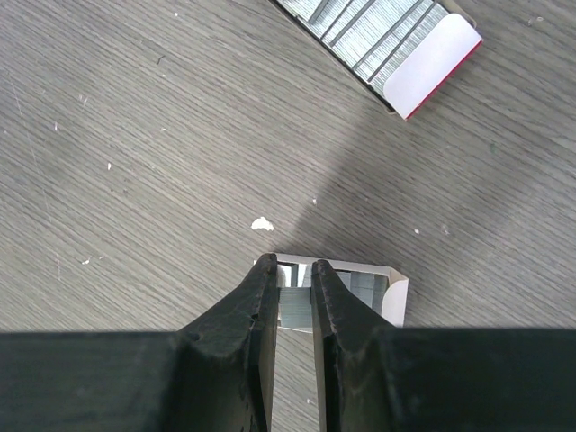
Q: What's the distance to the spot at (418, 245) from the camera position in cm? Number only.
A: 16.0
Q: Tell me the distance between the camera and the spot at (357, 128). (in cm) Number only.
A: 15.7
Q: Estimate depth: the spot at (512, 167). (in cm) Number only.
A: 14.3
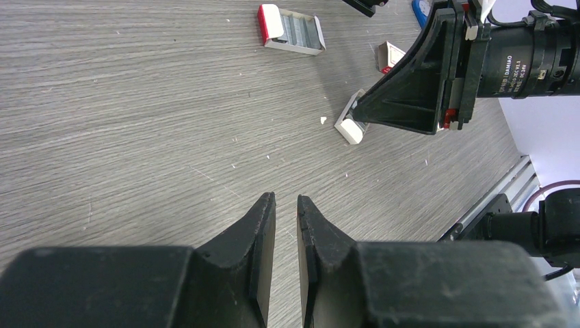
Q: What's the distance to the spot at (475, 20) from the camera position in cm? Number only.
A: 20.7
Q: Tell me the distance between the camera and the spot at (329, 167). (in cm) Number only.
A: 29.9
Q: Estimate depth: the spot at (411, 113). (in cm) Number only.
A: 27.5
